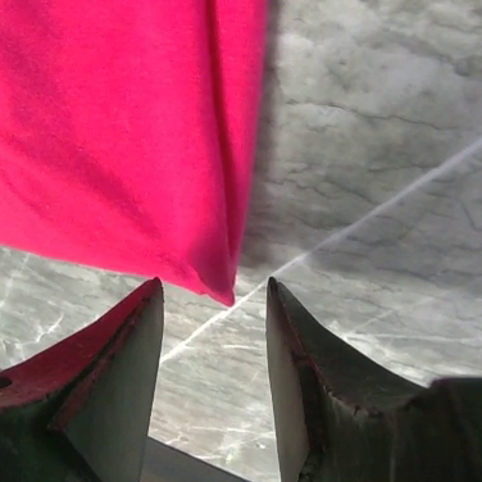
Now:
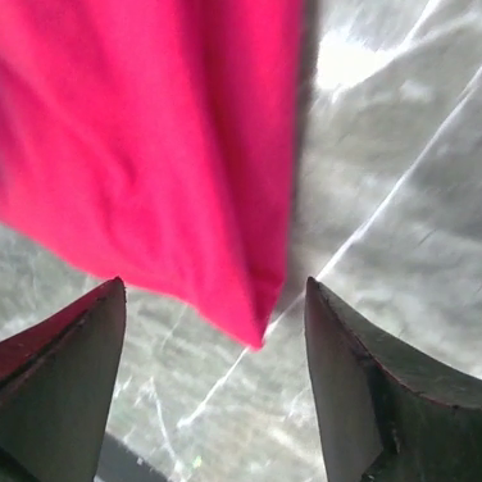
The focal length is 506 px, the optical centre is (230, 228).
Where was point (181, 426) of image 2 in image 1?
hidden
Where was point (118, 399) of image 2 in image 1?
[40, 344]
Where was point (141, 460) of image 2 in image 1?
hidden
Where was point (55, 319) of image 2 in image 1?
on the gripper
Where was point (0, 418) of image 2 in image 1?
on the gripper
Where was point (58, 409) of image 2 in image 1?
on the gripper
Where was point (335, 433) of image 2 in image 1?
on the gripper
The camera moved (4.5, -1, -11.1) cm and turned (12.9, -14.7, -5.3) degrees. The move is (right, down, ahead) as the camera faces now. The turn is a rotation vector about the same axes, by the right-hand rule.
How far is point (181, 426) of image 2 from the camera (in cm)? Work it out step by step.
Same point in image 1: hidden, so can't triangulate
Estimated depth ≈ 35.8 cm
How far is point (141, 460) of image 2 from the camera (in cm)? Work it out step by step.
Same point in image 1: hidden, so can't triangulate
Estimated depth ≈ 45.2 cm
